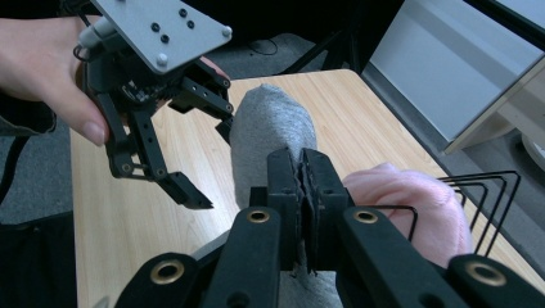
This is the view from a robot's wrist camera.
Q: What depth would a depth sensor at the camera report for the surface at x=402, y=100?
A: 5.3 feet.
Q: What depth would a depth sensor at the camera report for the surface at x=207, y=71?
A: 0.7 feet.
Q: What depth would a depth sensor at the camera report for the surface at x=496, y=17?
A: 2.9 feet.
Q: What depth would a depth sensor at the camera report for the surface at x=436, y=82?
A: 4.7 feet.
